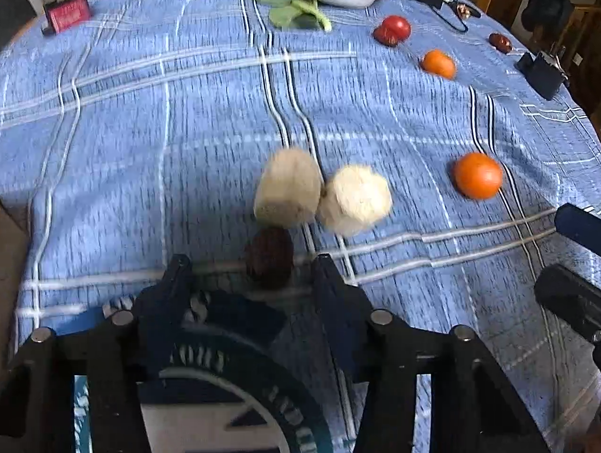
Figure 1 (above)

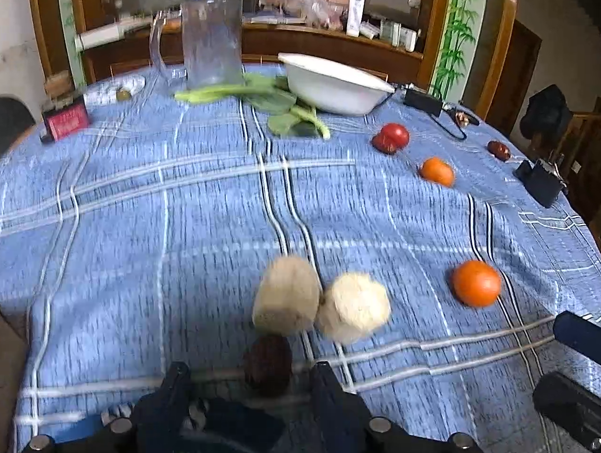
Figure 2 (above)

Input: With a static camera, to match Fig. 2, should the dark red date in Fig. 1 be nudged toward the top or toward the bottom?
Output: toward the bottom
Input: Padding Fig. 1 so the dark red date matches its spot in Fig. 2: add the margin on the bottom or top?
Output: top
